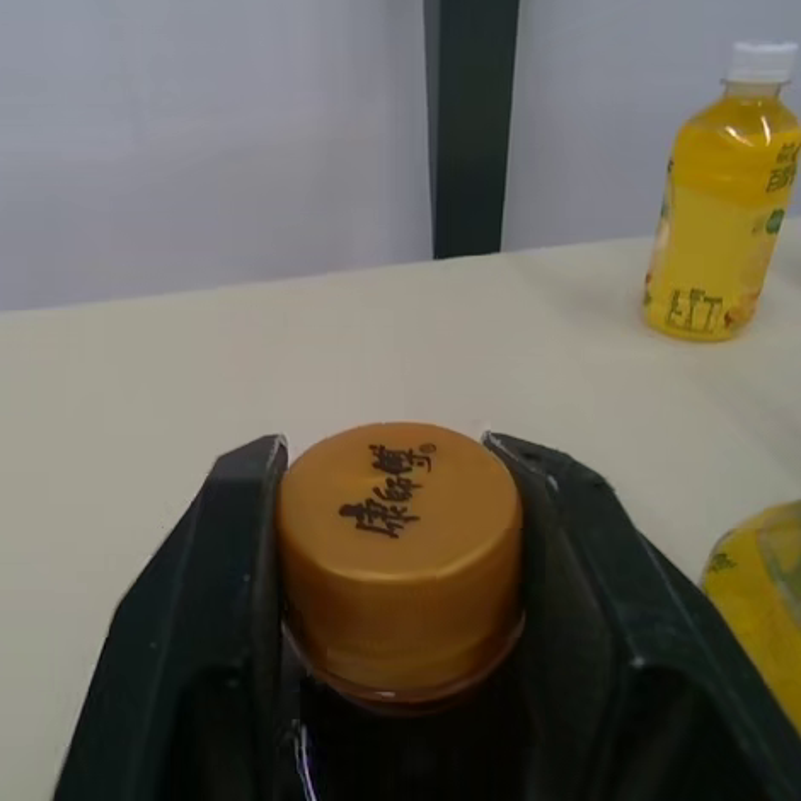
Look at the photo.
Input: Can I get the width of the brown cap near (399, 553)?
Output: approximately 3 cm
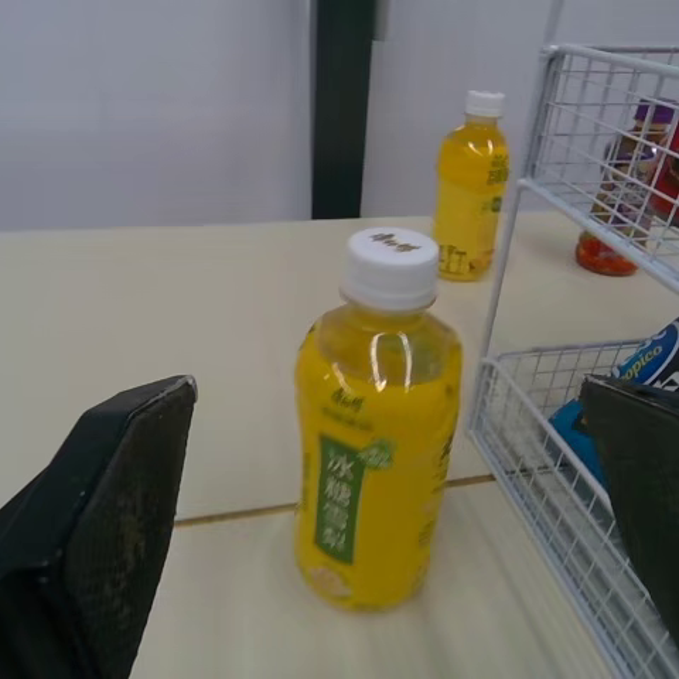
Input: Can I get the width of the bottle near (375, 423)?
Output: approximately 5 cm
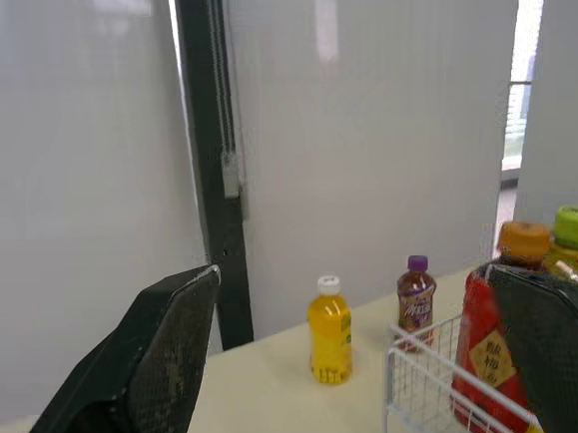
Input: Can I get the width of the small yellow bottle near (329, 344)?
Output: approximately 5 cm
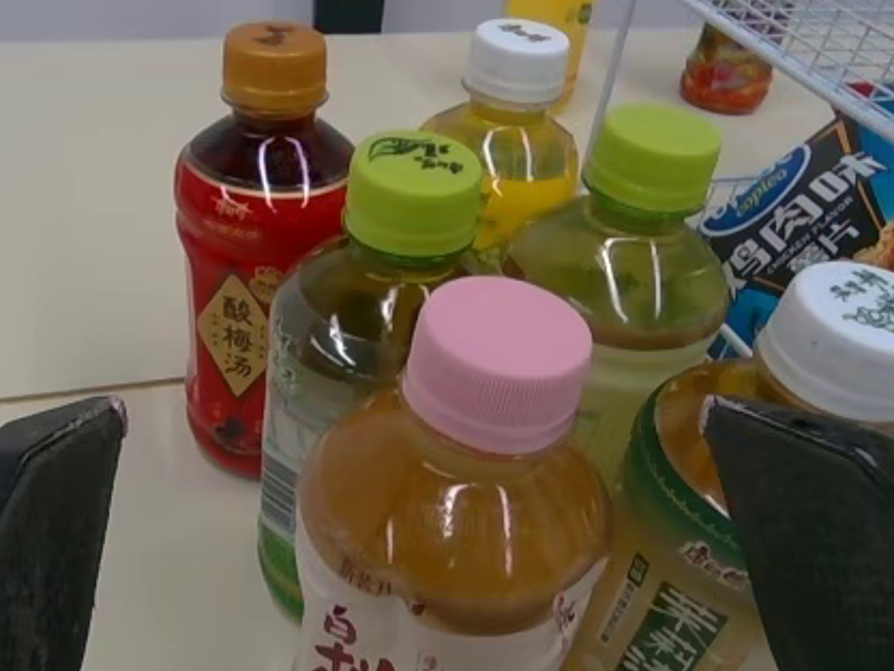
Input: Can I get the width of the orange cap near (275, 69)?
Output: approximately 3 cm
